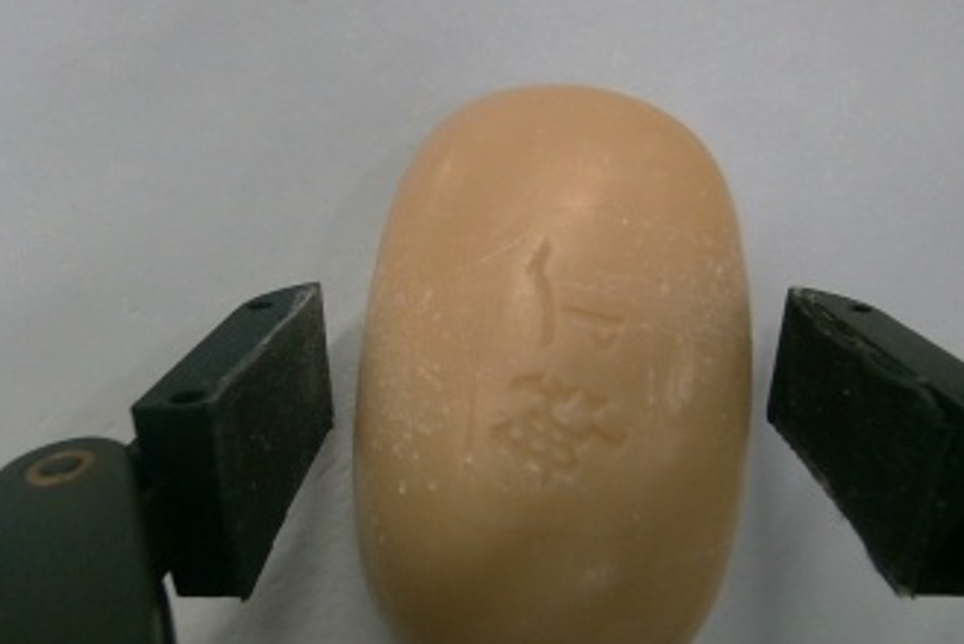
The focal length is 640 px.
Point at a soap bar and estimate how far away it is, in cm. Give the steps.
Location: (551, 407)
Endpoints: (360, 388), (747, 388)
Apparent size = 747 - 360 = 387 px
Actual size: about 5.1 cm
Depth = focal length * actual size / apparent size = 640 * 5.1 / 387 = 8.4 cm
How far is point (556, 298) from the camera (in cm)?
8.4
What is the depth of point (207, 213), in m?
0.115
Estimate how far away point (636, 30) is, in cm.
12.5
